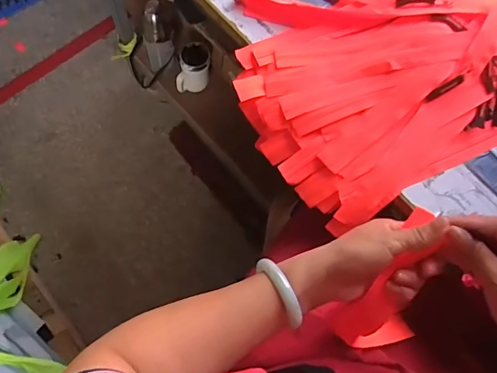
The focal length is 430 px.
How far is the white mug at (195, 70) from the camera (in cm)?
113.4
